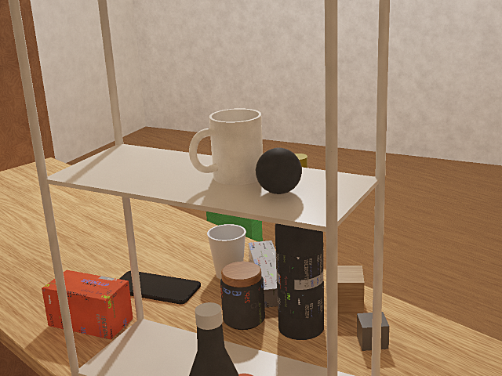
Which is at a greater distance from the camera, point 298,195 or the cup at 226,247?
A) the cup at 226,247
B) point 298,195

A

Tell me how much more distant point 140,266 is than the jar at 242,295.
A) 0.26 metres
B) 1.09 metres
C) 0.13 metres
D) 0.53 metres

A

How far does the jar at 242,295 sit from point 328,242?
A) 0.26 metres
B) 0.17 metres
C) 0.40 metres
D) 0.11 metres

C

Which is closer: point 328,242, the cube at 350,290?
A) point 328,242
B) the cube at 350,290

A

